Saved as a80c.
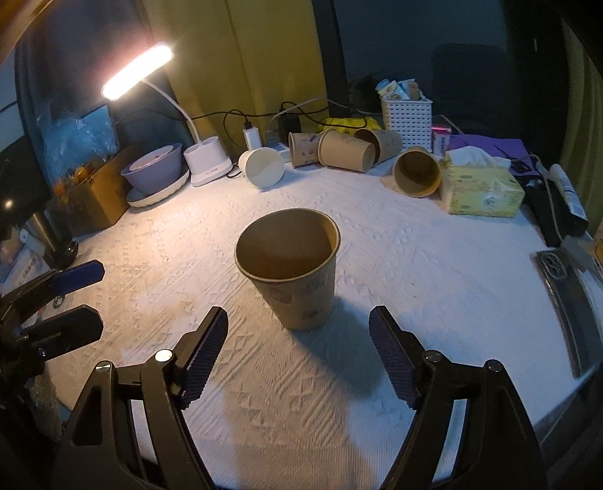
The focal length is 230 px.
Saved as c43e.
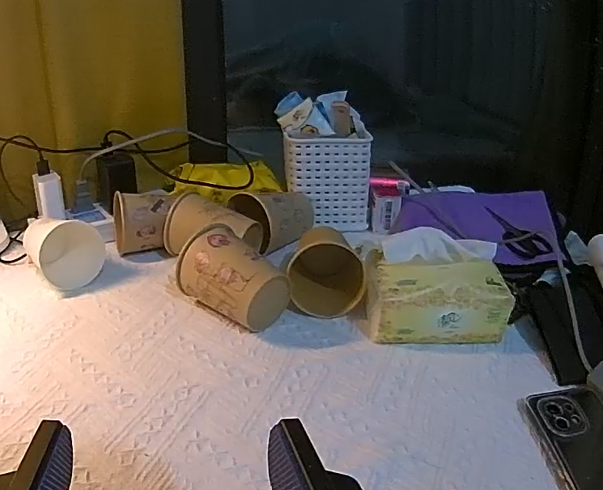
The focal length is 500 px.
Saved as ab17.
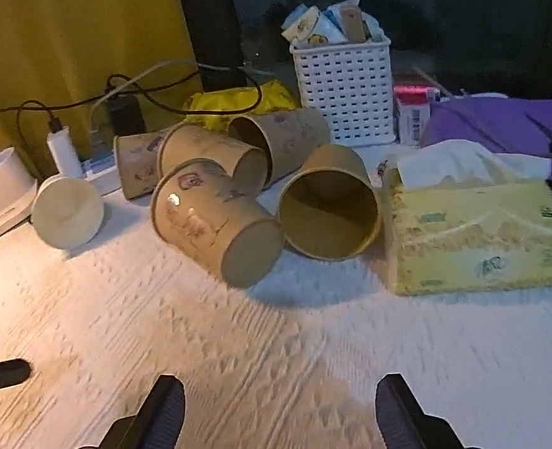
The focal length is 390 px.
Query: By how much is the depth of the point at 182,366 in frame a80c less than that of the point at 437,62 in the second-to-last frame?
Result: 0.815 m.
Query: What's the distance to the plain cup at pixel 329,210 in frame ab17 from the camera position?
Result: 0.313 m.
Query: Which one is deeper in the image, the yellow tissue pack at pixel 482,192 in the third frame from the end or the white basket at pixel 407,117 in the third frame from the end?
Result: The white basket.
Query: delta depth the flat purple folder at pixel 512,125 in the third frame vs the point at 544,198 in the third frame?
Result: 0.135 m.
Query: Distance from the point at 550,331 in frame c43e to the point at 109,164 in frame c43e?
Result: 0.502 m.
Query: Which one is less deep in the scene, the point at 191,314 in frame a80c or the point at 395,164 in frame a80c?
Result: The point at 191,314 in frame a80c.
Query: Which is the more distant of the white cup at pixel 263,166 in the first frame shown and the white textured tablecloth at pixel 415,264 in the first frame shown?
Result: The white cup.
